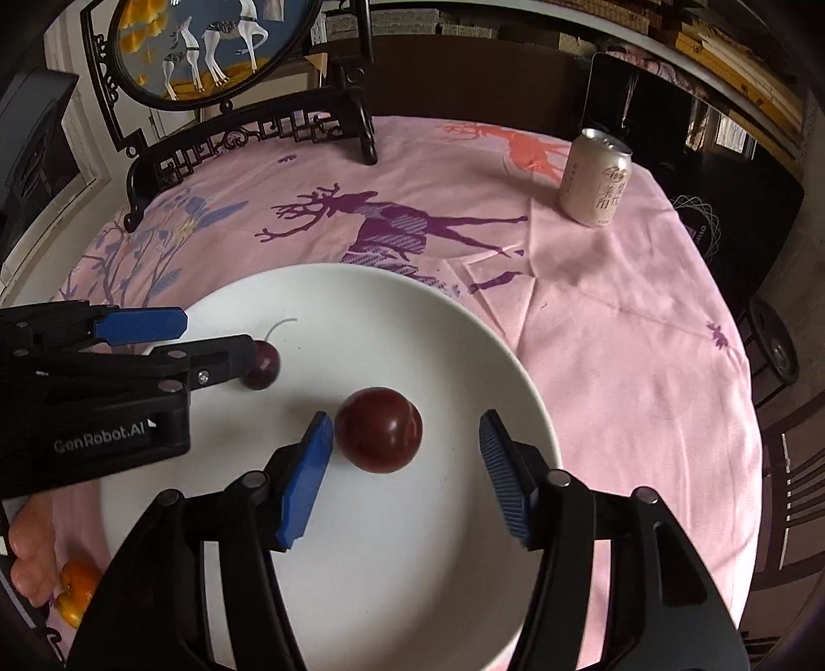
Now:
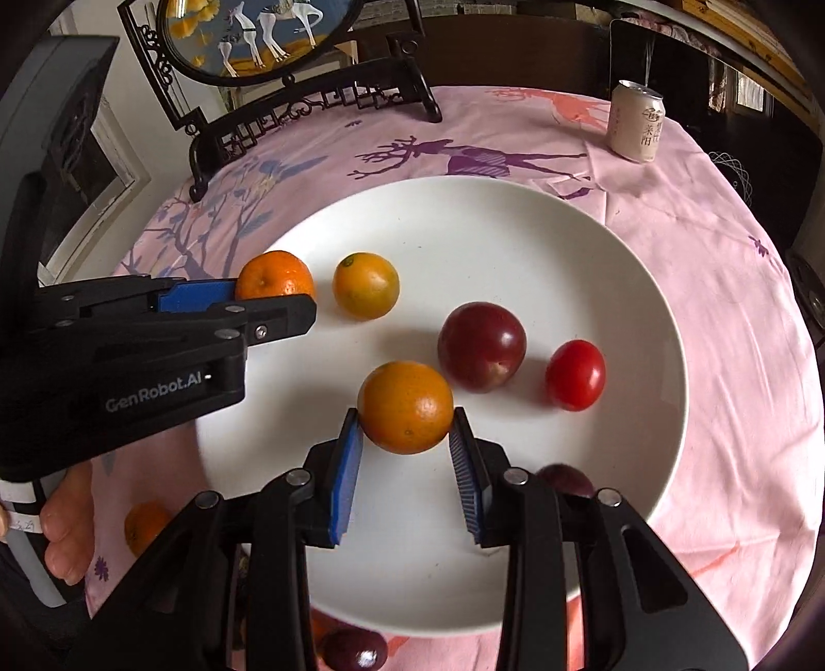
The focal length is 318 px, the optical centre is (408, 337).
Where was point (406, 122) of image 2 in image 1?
[338, 162]
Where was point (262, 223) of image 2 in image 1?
[171, 283]
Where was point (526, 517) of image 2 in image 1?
on the gripper
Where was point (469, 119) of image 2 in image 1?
[407, 162]
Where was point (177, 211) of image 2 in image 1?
[113, 240]
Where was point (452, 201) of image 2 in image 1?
[338, 297]
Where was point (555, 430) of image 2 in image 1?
[402, 576]
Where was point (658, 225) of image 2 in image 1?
[594, 320]
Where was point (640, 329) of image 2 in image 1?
hidden
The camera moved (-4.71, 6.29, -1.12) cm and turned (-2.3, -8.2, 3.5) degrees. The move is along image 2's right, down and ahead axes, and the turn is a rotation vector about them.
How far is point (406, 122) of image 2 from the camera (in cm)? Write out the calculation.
In image 1: (338, 162)
Lens distortion: too large to triangulate
Estimated depth ~ 35.1 cm
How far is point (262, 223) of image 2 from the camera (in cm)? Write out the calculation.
In image 1: (171, 283)
Lens distortion: too large to triangulate
Estimated depth ~ 27.3 cm
